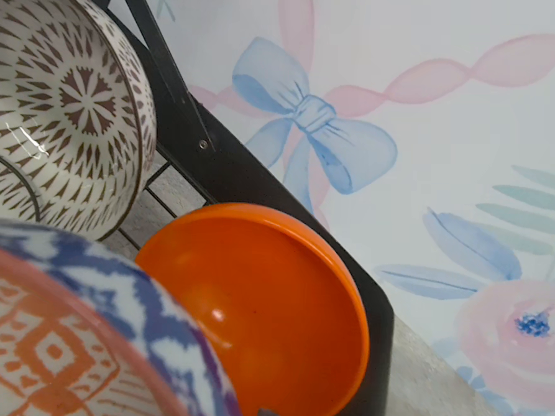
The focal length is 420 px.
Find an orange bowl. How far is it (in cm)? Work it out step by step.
Position in the image: (253, 272)
Edges: (202, 208), (339, 410)
Apparent size = sqrt((339 - 202)^2 + (410 - 208)^2) = 244 px
Real size ≈ 10.8 cm
Depth = focal length * real size / apparent size = 420 * 10.8 / 244 = 18.6 cm
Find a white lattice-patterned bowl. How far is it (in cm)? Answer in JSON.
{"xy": [33, 86], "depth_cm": 20.7}
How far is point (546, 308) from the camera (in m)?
0.344
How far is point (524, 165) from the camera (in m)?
0.297
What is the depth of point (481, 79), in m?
0.281
